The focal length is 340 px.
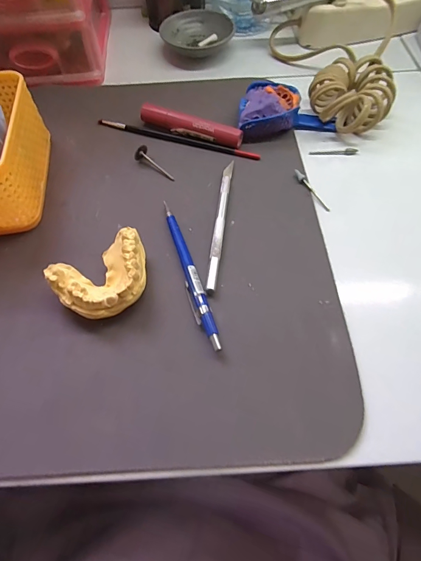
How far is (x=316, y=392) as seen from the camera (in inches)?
8.69

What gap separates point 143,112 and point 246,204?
5.94 inches

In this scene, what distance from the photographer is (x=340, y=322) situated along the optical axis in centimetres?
24.2

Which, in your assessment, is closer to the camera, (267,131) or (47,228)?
(47,228)

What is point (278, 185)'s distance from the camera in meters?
0.311

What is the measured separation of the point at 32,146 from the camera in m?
0.293

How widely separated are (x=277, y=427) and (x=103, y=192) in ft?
0.781

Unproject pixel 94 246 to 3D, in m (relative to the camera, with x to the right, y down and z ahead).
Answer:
(-0.093, -0.028, 0.276)

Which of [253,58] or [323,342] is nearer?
[323,342]

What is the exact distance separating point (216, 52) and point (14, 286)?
14.40 inches

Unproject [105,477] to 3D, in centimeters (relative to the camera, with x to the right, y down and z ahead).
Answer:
(-6.0, 11.3, 19.8)

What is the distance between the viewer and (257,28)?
1.493 feet

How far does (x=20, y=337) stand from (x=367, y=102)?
34.9 centimetres

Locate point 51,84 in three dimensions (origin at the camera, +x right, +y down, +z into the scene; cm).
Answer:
(-17.6, -21.7, 38.1)

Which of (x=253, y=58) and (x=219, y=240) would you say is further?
(x=253, y=58)

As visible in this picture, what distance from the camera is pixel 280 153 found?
33.2cm

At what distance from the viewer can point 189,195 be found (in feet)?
0.998

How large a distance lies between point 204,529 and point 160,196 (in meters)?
0.292

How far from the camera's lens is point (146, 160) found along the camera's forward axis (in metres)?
0.324

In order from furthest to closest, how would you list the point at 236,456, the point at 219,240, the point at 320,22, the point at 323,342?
the point at 320,22
the point at 219,240
the point at 323,342
the point at 236,456

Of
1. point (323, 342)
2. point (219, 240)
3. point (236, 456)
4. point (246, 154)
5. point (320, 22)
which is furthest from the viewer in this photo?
point (320, 22)

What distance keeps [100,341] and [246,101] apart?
10.51 inches

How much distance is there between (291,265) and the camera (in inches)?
10.54
